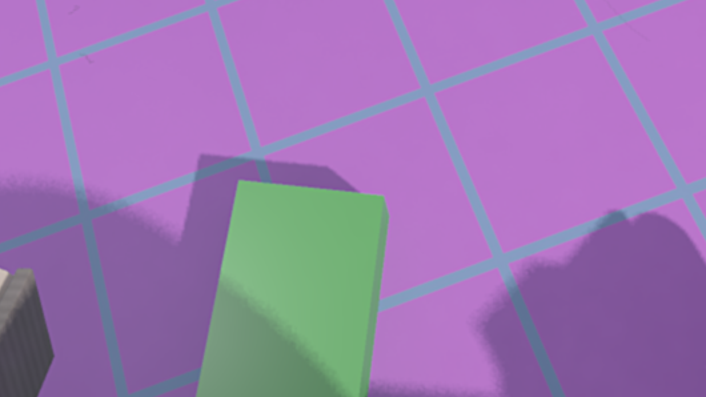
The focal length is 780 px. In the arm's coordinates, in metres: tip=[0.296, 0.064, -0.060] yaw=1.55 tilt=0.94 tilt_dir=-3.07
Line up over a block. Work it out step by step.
Block: pixel (292, 323)
Where the gripper would land if lowered straight down: (417, 335)
Offset right in the image ≈ -0.019 m
Offset up in the image ≈ 0.001 m
Image right, in the arm's axes = (cos(yaw), sin(yaw)) = (cos(1.55), sin(1.55)) = (0.021, 1.000)
Image up, in the arm's axes = (-sin(yaw), cos(yaw)) = (-1.000, 0.021)
Move = offset right × image right + offset up × image up = -0.019 × (0.021, 1.000) + 0.001 × (-1.000, 0.021) = (-0.001, -0.019) m
New position = tip + move = (0.296, 0.064) + (-0.001, -0.019) = (0.295, 0.045) m
Length of the move = √((-0.001)² + (-0.019)²) = 0.019 m
Lined up before the move (within 0.02 m)? 0.019 < 0.02, so yes
